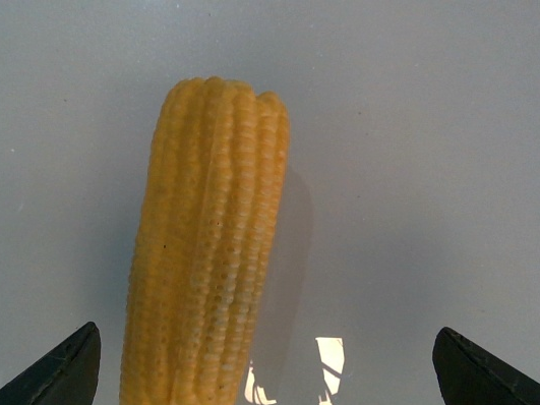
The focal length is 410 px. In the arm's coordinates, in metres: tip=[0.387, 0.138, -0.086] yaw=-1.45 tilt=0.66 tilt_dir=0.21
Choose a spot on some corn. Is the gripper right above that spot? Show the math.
Corn: pixel (207, 275)
Spot straight below the gripper: (262, 329)
Offset right in the image ≈ -0.018 m
Offset up in the image ≈ 0.018 m
Image right, in the arm's axes = (cos(yaw), sin(yaw)) = (cos(-1.45), sin(-1.45)) = (0.121, -0.993)
Image up, in the arm's axes = (-sin(yaw), cos(yaw)) = (0.993, 0.121)
Move = offset right × image right + offset up × image up = -0.018 × (0.121, -0.993) + 0.018 × (0.993, 0.121) = (0.016, 0.020) m
New position = tip + move = (0.387, 0.138) + (0.016, 0.020) = (0.403, 0.158) m
Length of the move = √(0.016² + 0.020²) = 0.026 m
Lined up (within 0.02 m)? 0.026 ≥ 0.02, so no
